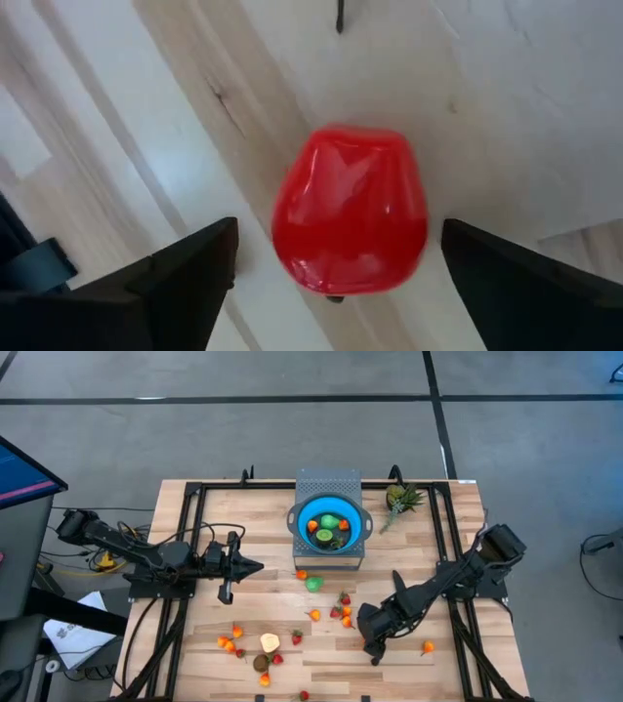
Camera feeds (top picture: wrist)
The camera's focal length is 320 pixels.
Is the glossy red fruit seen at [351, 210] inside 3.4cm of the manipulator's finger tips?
yes
